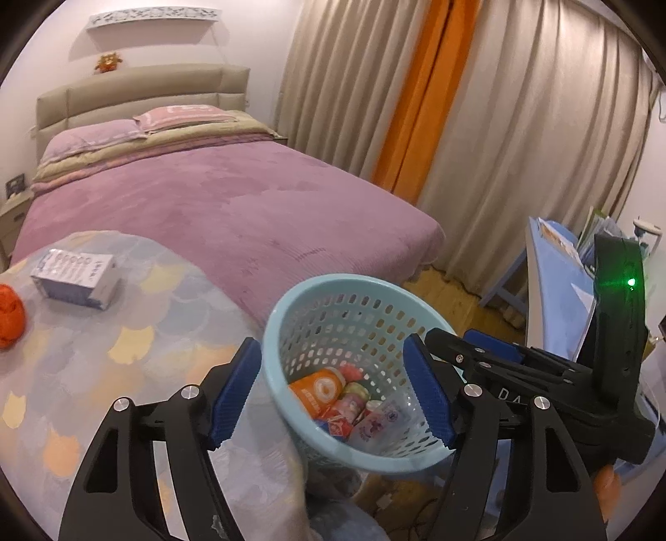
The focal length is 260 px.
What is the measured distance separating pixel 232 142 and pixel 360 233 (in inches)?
49.20

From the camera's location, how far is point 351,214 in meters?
0.963

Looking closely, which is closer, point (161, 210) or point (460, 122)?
point (161, 210)

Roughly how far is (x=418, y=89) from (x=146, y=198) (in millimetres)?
1736

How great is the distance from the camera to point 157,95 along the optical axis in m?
1.239

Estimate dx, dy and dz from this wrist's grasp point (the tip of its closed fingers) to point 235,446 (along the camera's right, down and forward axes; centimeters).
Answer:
(-7.7, 10.0, 2.8)

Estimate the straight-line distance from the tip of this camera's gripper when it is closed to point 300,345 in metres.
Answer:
0.273

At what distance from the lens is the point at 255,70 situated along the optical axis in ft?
6.015

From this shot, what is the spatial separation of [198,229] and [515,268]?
176.2 cm

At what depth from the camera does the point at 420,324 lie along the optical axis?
375 millimetres

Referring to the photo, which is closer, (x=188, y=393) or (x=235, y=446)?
(x=188, y=393)

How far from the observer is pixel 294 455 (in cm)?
16.9

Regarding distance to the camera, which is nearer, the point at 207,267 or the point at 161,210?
the point at 207,267

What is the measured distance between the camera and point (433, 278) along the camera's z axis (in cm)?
176.3

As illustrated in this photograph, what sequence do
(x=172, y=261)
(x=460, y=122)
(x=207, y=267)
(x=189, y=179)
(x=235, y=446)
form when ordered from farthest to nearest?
(x=460, y=122) > (x=189, y=179) > (x=207, y=267) > (x=172, y=261) > (x=235, y=446)

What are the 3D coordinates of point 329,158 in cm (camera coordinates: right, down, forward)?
(-4.4, -102.7, 208.4)

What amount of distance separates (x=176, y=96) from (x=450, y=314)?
101.83 inches

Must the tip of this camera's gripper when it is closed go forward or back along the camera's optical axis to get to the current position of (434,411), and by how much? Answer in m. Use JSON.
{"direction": "back", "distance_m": 0.049}

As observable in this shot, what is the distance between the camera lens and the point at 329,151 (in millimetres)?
2052

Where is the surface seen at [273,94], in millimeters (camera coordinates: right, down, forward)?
(-634, -1904, 2149)

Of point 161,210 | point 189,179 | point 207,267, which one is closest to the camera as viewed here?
point 207,267

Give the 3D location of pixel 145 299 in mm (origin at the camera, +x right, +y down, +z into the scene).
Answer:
(-210, 27, 228)

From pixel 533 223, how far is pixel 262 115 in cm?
259.1

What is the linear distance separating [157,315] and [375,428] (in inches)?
12.66

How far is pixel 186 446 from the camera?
0.052 m

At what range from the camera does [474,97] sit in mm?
1162

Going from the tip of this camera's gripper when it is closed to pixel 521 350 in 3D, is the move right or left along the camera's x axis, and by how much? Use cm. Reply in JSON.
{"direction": "right", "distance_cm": 14.9}
